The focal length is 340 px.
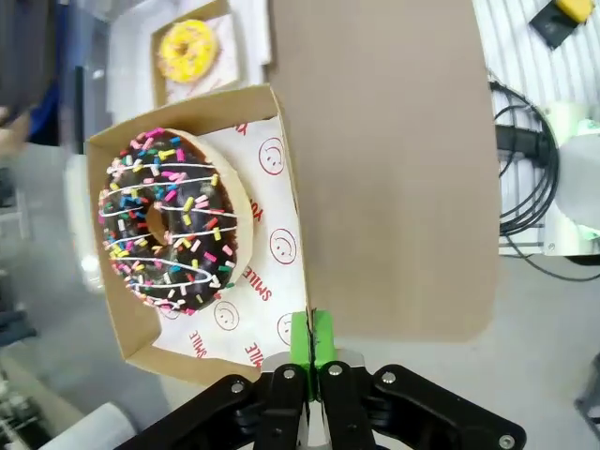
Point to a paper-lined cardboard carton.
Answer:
[127,322]

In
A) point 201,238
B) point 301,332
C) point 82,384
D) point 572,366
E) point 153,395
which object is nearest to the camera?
point 301,332

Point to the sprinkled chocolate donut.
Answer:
(170, 220)

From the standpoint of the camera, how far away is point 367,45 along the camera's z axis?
0.355 metres

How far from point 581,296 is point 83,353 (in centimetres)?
326.1

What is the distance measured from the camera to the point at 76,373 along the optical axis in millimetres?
2471

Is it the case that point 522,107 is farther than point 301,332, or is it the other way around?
point 522,107

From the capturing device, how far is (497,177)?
13.25 inches

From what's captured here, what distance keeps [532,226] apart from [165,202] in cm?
50.6

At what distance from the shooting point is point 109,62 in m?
0.475

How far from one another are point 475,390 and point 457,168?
1151mm

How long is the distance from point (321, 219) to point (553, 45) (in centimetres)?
46.7

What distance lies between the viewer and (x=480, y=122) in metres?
0.331

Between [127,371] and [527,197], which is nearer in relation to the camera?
[527,197]

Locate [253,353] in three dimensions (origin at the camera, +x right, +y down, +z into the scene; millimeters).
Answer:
(-28, 75, 196)

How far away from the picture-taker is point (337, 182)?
401mm

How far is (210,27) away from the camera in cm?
39.3

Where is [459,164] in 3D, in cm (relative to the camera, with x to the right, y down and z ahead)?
(18.0, -7.4, 34.9)

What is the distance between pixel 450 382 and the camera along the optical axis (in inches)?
44.84
